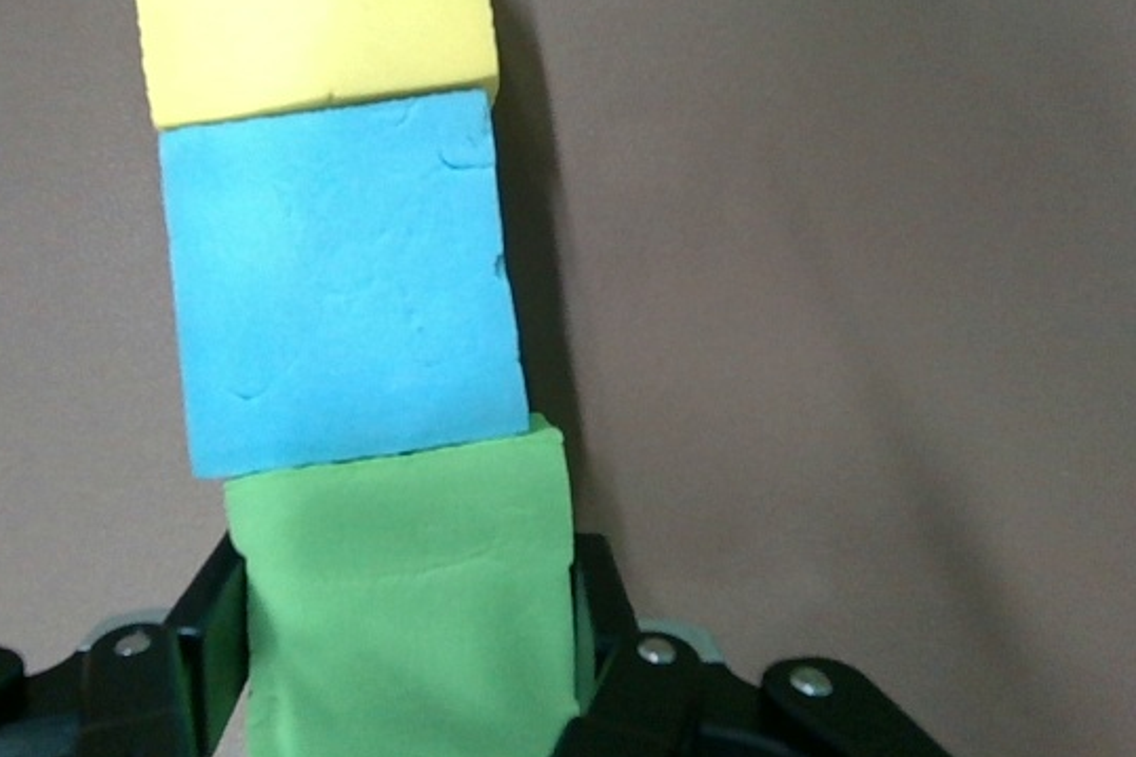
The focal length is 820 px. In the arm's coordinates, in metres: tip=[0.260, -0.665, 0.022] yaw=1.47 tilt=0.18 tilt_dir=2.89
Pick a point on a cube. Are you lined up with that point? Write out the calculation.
Cube: at (403, 616)
Where the gripper would land: (416, 597)
Error right in the picture ~ -0.001 m
Error up in the picture ~ 0.005 m (measured parallel to the ground, though from here the point appears below the landing spot)
Picture right, in the arm's axes = (cos(yaw), sin(yaw)) = (cos(1.47), sin(1.47)) = (0.101, 0.995)
Picture up, in the arm's axes = (-sin(yaw), cos(yaw)) = (-0.995, 0.101)
Move = error right * picture right + error up * picture up = -0.001 * (0.101, 0.995) + 0.005 * (-0.995, 0.101) = (-0.005, 0.000) m
Goal = tip + move = (0.260, -0.665) + (-0.005, 0.000) = (0.255, -0.665) m
Distance to move = sqrt((-0.005)**2 + 0.000**2) = 0.005 m
Lined up (within 0.02 m)? 0.005 < 0.02, so yes
